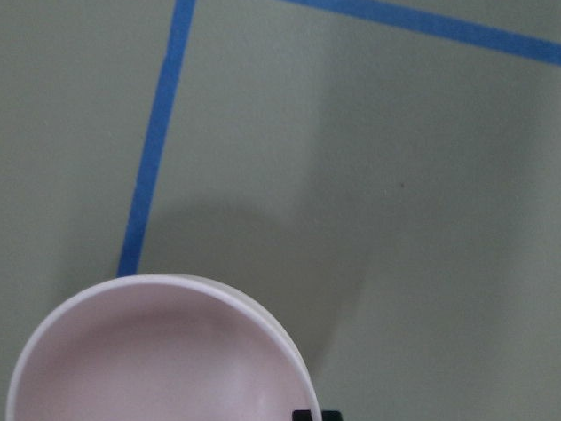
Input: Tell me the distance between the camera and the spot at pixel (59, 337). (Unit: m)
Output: 0.16 m
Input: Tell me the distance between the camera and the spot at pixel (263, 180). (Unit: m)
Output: 0.21 m
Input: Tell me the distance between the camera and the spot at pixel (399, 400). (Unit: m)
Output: 0.21 m
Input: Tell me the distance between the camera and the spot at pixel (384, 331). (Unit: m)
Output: 0.21 m
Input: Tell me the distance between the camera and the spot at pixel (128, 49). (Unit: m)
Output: 0.21 m
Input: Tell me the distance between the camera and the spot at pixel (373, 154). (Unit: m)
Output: 0.21 m
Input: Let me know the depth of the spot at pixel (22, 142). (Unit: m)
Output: 0.21 m
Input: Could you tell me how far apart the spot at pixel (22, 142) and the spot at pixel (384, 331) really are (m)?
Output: 0.21 m
